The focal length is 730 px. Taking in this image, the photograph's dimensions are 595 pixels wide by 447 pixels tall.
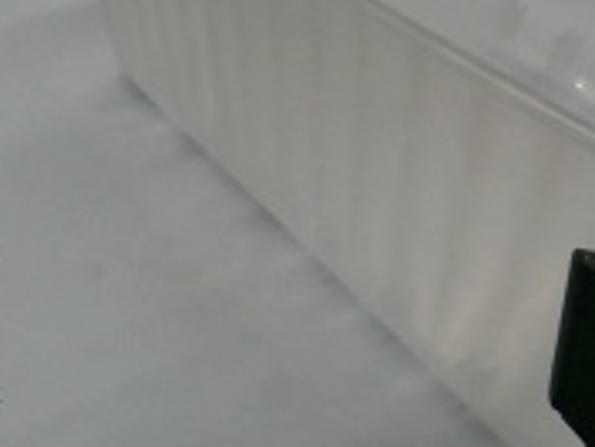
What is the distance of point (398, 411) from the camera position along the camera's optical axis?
182 millimetres

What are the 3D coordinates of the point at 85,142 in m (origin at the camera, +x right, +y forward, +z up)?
(-0.074, 0.247, 0.028)

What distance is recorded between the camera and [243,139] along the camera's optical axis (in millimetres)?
210

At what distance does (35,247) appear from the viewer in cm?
21.3

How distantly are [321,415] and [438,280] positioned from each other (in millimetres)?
45

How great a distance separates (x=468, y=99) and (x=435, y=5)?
0.138m

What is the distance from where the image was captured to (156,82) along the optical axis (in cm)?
24.5

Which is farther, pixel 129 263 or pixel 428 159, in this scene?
pixel 129 263

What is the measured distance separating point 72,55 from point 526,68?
0.172m

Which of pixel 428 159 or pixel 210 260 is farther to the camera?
pixel 210 260

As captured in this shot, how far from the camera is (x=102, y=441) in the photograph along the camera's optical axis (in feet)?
0.560

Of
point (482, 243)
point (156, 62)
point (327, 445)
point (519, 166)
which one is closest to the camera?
point (519, 166)

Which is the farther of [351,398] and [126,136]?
[126,136]

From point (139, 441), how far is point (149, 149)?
0.355 feet

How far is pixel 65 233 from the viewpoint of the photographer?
0.217 meters

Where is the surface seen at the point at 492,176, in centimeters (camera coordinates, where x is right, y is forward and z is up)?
(3.3, 13.0, 0.8)

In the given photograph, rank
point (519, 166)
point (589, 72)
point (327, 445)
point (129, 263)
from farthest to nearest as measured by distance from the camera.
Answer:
1. point (589, 72)
2. point (129, 263)
3. point (327, 445)
4. point (519, 166)

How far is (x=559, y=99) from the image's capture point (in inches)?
10.58

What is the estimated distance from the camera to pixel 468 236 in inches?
5.76

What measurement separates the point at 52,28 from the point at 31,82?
0.126ft

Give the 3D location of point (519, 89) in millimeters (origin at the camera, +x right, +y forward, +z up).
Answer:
(32, 114, 20)

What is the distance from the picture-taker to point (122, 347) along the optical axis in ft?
0.623
